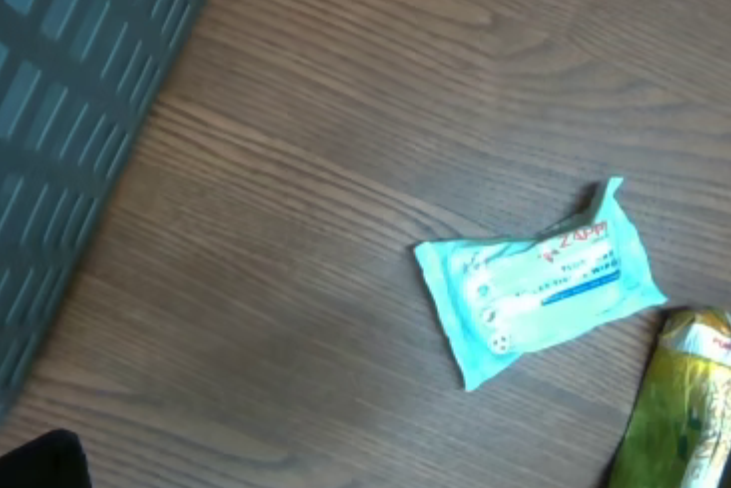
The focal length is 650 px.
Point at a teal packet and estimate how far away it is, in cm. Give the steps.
Position in the image: (532, 291)
Endpoints: (439, 319), (641, 245)
Span in the image = sqrt((641 - 439)^2 + (319 - 245)^2) = 215 px
Physical span ≈ 12.3 cm
Distance from the camera = focal length * physical span / span in the image = 650 * 12.3 / 215 = 37.2 cm
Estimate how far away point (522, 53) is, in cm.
39.0
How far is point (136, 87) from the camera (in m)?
0.31
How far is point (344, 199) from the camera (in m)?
0.37
